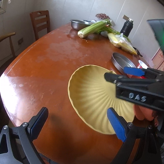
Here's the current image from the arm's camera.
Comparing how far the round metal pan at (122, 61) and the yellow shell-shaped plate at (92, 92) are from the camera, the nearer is the yellow shell-shaped plate.
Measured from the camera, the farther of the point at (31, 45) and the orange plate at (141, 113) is the point at (31, 45).
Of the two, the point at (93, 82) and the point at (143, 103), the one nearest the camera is the point at (143, 103).
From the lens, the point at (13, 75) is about 135 mm away.
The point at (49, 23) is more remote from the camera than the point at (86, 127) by 758 mm.
